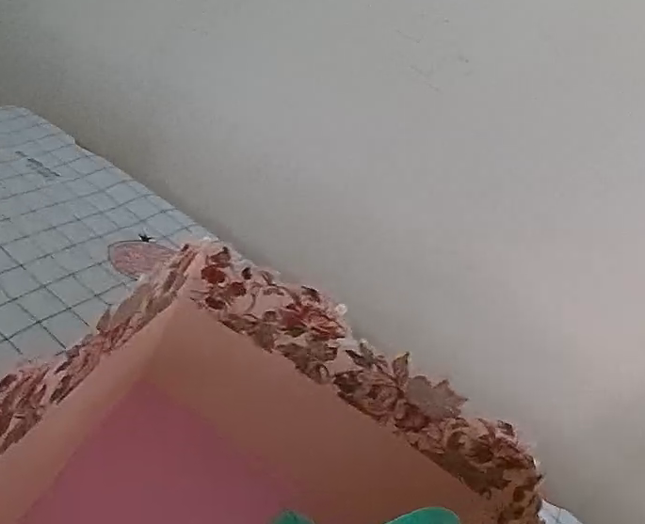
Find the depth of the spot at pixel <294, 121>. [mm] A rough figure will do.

571 mm

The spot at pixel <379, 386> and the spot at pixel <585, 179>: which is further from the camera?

The spot at pixel <585, 179>

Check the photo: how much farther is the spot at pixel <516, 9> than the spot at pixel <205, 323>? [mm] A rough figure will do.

144 mm

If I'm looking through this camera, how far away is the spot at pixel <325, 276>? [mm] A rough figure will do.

591 mm

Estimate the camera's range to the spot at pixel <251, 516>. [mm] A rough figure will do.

301 mm

